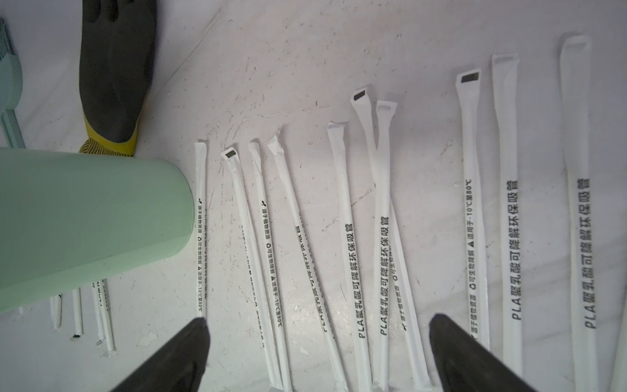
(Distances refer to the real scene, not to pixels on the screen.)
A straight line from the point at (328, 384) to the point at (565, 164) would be 0.24 m long.
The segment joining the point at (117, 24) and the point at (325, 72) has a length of 0.22 m.
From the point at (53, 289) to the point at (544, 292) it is 0.33 m.
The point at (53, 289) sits 0.16 m from the camera.
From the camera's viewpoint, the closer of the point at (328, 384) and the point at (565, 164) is the point at (565, 164).
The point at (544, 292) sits 0.16 m from the camera.
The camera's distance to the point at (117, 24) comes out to 0.24 m.
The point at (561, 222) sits 0.15 m from the camera.
